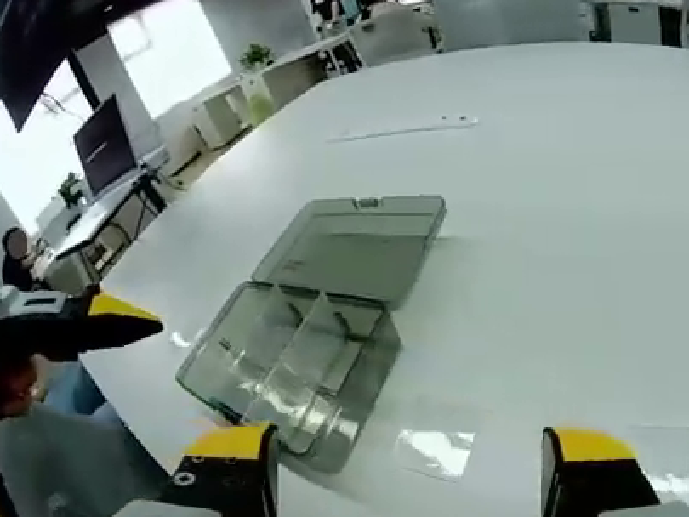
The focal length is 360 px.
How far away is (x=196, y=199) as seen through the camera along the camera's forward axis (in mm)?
786

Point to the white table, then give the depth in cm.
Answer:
(591,196), 29.1 cm

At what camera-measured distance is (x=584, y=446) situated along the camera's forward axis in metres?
0.070

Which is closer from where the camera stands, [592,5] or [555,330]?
[555,330]

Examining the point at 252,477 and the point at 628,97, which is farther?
the point at 628,97

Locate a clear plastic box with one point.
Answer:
(288, 352)

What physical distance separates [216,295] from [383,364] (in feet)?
0.897

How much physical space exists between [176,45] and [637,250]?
5697 mm

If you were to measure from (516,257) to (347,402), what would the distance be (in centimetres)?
18.4

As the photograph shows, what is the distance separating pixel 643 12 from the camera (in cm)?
136.8

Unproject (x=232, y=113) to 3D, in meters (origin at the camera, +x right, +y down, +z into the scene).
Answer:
(-1.611, -2.006, 4.557)

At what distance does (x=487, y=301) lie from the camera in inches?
10.31

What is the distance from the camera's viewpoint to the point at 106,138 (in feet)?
2.727

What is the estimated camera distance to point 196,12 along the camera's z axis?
13.814 ft

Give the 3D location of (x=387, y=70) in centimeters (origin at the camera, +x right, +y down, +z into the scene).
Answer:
(11.8, -60.3, 103.5)

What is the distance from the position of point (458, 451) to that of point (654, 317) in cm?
16.7

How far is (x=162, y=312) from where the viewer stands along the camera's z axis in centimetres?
47.3

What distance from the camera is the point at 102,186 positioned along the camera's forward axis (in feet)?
3.093

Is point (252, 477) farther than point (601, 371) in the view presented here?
No
